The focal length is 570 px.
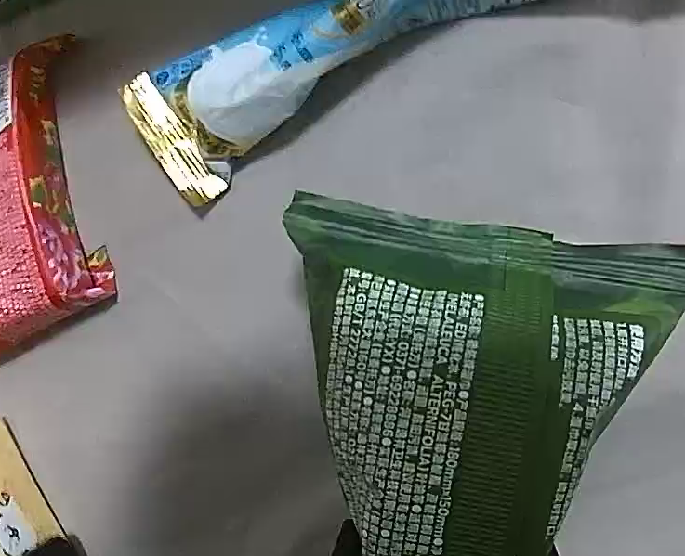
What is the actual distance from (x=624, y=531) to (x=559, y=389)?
0.07 m

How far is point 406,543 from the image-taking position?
8.9 cm

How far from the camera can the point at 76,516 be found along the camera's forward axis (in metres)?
0.16

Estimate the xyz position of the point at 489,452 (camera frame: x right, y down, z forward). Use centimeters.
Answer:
(2.3, 2.8, 8.6)

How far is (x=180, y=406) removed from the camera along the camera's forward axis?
0.490 feet

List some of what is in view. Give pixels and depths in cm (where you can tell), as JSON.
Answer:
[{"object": "blue pouch", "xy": [429, 2]}, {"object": "green packet", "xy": [476, 429], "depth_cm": 8.7}]

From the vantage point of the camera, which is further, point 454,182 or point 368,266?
point 454,182

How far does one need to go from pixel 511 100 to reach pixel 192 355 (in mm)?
105

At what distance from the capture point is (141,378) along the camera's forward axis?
0.15 m

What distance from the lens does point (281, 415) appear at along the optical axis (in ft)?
0.47

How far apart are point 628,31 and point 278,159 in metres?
0.10

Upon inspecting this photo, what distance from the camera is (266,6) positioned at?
0.499 feet

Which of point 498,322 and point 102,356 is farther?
point 102,356

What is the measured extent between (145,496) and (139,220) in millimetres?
78

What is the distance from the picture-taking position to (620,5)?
13.3cm

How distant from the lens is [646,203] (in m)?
0.13

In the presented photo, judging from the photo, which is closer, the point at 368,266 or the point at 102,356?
the point at 368,266

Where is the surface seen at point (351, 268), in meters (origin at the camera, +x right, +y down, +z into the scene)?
(0.002, -0.002, 0.102)
